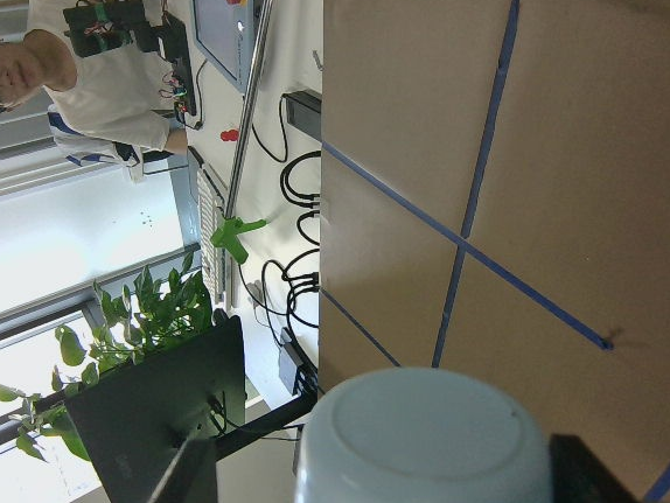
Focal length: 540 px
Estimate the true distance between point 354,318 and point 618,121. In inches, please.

That's roughly 18.8 in.

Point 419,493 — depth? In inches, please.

About 4.6 in.

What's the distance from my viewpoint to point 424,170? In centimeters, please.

The depth is 52.8 cm.

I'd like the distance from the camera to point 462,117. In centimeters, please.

Depth: 46.1 cm.

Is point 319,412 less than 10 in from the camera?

Yes.

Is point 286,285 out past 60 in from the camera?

No.

